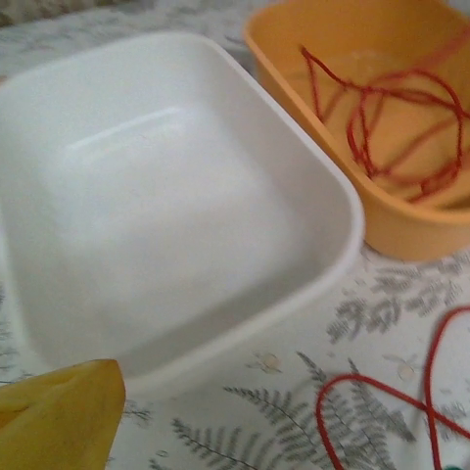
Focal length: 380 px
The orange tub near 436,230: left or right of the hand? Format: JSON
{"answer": "right"}

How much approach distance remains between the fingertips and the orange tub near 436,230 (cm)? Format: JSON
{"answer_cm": 10.1}

